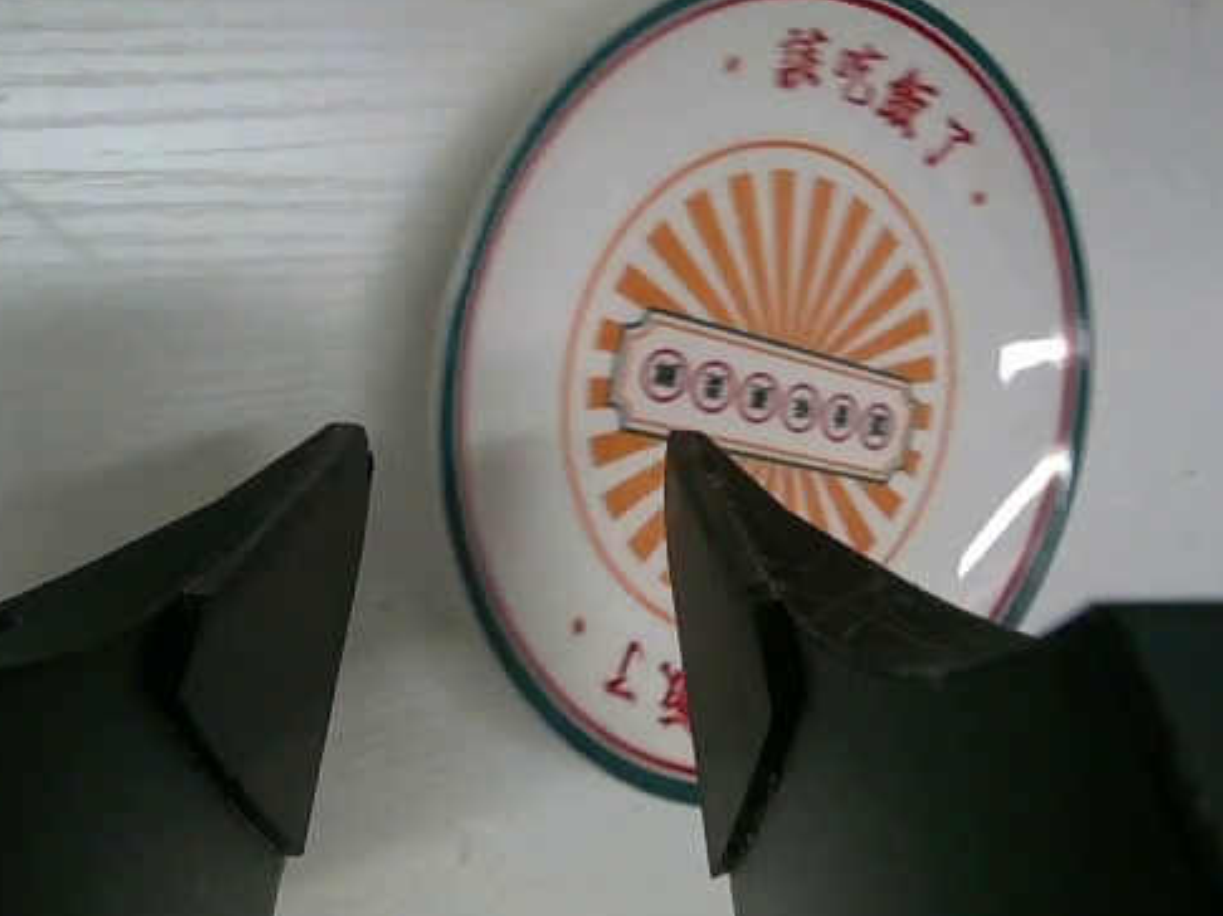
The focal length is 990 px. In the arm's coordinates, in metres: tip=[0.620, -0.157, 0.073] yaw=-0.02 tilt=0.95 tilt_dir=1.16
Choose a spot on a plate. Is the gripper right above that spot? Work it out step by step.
Plate: at (781, 230)
Where the gripper would land: (402, 416)
Offset right in the picture ≈ 0.092 m
Offset up in the picture ≈ 0.039 m
Picture right, in the arm's axes = (cos(yaw), sin(yaw)) = (cos(-0.02), sin(-0.02)) = (1.000, -0.020)
Picture up, in the arm's axes = (-sin(yaw), cos(yaw)) = (0.020, 1.000)
Move = offset right × picture right + offset up × picture up = 0.092 × (1.000, -0.020) + 0.039 × (0.020, 1.000) = (0.093, 0.037) m
New position = tip + move = (0.620, -0.157) + (0.093, 0.037) = (0.713, -0.120) m
Distance to move = √(0.093² + 0.037²) = 0.100 m
Lined up (within 0.02 m)? 0.100 ≥ 0.02, so no
